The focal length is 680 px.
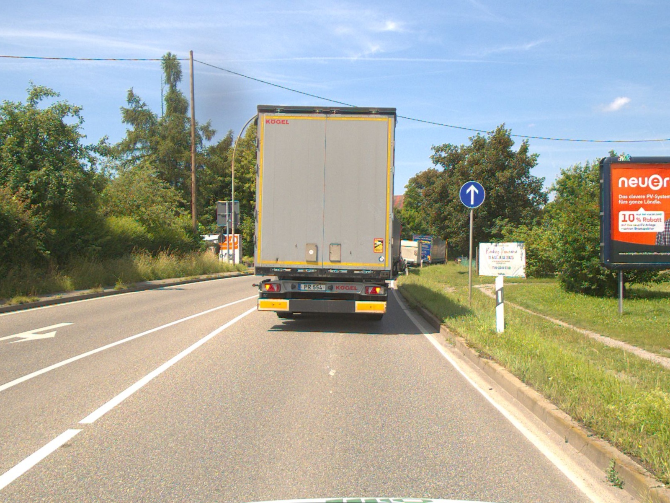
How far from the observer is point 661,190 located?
58.7ft

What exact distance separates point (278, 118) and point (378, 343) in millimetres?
4328

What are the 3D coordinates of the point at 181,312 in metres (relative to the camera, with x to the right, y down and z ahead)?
(-3.56, 1.34, 15.80)

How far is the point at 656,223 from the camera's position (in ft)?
58.7

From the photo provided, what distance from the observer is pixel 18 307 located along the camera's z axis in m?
15.4

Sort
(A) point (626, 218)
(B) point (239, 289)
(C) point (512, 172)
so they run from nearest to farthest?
1. (A) point (626, 218)
2. (B) point (239, 289)
3. (C) point (512, 172)

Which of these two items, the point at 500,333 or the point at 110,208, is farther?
the point at 110,208

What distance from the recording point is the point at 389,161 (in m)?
12.0

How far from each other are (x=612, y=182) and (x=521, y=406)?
498 inches

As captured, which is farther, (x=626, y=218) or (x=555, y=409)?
(x=626, y=218)

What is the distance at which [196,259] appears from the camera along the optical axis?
1404 inches

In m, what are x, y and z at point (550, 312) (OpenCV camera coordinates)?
(6.30, 1.69, 19.68)

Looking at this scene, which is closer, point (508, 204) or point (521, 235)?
point (521, 235)

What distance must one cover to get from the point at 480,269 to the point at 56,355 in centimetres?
3126

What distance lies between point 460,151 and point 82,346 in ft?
143

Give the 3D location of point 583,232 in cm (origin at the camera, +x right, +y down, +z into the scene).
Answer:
(878, -62, 2382)

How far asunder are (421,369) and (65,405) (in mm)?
4352

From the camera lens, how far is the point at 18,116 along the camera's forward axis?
2283cm

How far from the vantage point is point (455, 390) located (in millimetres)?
7439

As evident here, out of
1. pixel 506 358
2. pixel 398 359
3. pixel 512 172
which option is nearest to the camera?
pixel 506 358

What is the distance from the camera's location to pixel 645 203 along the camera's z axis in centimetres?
1791

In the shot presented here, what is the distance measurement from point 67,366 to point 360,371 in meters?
3.72

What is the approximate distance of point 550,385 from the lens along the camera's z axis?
6.76 meters
